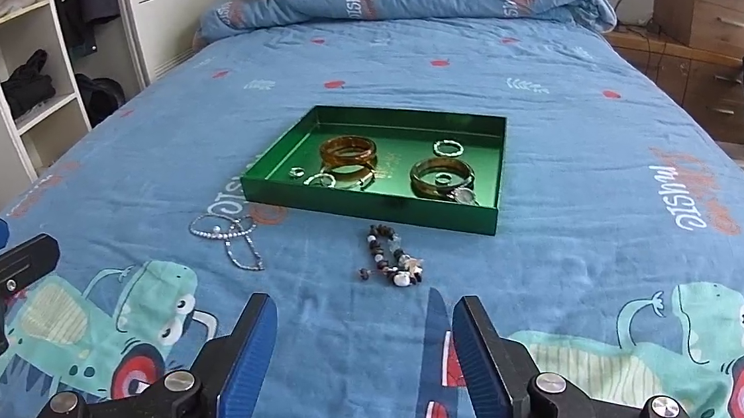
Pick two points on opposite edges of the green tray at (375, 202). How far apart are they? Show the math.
True span: about 30.5 cm
Edge pixels: (265, 151), (501, 176)
Apparent span = sqrt((501 - 265)^2 + (176 - 151)^2) = 237 px
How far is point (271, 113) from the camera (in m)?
0.71
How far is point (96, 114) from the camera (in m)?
1.40
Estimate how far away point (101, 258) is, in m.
0.43
